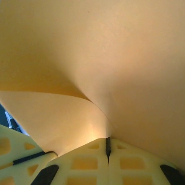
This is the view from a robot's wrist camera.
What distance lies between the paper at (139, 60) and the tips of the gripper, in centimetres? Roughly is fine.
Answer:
6 cm
